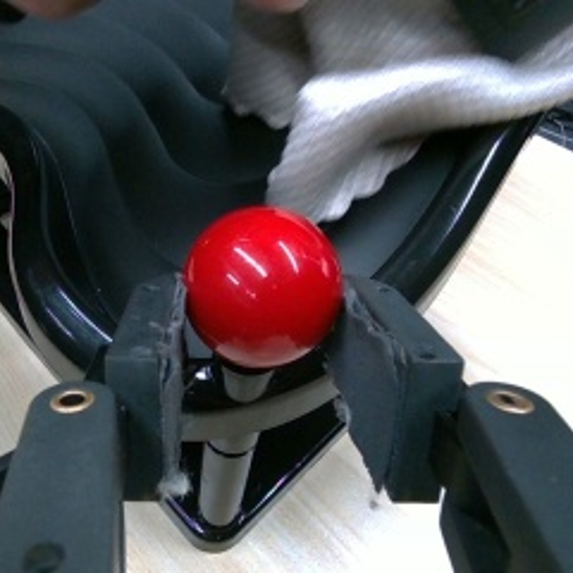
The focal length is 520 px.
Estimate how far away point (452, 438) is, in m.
0.067
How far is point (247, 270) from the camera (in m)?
0.081
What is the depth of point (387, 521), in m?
0.209
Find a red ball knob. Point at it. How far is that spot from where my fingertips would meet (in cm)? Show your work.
Where the fingertips would meet: pixel (258, 316), depth: about 11.2 cm
Red ball knob: pixel (263, 282), depth: about 8.0 cm
Ahead = object depth - fingertip depth = 8.0 - 11.2 = -3.2 cm
Right of the fingertips: about -0.2 cm
Down from the fingertips: about -0.7 cm
Distance = sqrt(ahead^2 + right^2 + down^2) = sqrt((-3.2)^2 + (-0.2)^2 + (-0.7)^2) = 3.3 cm
